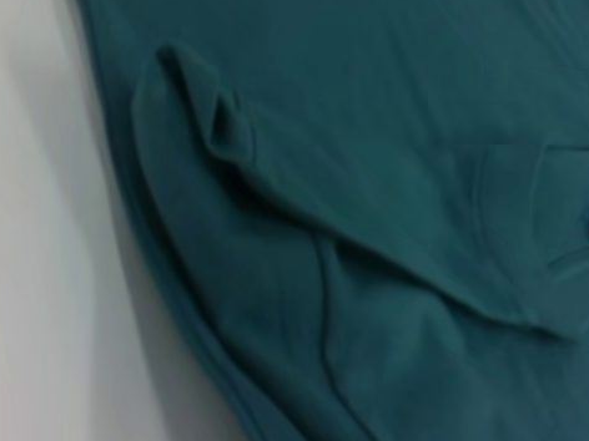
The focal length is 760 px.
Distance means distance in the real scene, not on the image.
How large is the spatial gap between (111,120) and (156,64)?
0.03 meters

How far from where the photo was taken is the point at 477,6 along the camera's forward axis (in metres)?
0.49

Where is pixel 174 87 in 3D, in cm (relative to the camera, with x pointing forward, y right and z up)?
(29.7, -4.7, 5.3)

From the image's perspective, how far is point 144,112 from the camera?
28.5 cm

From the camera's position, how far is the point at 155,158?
0.920ft

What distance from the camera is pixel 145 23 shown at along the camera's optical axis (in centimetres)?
32.7

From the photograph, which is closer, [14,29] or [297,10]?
[14,29]

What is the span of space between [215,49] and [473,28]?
7.73 inches

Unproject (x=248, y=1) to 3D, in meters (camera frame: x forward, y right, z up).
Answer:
(0.373, -0.022, 0.108)

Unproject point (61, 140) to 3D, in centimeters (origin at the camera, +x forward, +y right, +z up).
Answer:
(27.0, -8.3, 2.9)

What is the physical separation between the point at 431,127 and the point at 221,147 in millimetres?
148

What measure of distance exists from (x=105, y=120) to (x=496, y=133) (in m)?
0.23

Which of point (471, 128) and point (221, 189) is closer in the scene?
point (221, 189)

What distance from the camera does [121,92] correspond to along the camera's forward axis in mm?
292

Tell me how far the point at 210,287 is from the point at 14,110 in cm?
9.3

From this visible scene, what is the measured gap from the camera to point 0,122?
10.11 inches

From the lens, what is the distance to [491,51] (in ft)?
1.54

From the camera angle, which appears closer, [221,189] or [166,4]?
[221,189]

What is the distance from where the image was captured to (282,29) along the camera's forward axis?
377 millimetres

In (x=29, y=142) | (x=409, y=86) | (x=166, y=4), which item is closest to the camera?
(x=29, y=142)

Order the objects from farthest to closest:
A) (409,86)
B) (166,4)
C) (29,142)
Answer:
(409,86) > (166,4) > (29,142)

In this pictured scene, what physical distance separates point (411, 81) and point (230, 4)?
109 millimetres

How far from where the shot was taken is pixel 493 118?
43.4 centimetres
